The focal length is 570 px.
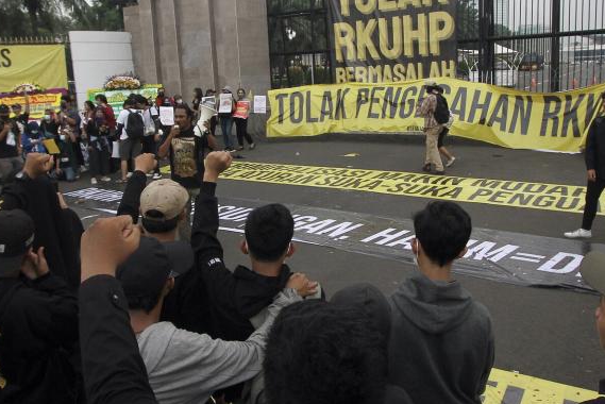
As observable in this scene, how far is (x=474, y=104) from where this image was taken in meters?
12.4

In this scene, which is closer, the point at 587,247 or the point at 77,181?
the point at 587,247

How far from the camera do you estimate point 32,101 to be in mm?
18540

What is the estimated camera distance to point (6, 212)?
8.03 feet

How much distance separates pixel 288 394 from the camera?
1.12m

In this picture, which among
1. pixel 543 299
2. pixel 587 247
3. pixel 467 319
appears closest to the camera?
pixel 467 319

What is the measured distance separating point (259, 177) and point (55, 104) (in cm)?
1147

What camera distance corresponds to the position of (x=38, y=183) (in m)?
3.43

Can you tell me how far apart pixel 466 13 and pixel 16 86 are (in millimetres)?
11947

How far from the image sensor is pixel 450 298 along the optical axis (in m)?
2.15

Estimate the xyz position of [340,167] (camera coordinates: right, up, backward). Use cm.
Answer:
(76, 70, -1149)

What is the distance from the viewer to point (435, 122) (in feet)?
33.5

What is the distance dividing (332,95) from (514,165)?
214 inches

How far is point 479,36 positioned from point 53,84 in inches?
451

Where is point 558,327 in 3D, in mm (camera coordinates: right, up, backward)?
(2050, -1007, -4694)

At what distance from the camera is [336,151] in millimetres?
13312

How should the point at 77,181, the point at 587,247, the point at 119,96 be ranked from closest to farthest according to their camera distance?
the point at 587,247, the point at 77,181, the point at 119,96

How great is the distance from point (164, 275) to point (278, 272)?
492 mm

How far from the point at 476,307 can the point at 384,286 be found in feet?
11.4

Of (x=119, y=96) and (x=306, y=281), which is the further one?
(x=119, y=96)

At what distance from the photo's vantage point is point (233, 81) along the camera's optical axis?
54.1 feet

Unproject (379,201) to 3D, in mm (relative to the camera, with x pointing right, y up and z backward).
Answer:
(1165, 14, -8786)

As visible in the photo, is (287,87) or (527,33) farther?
(287,87)
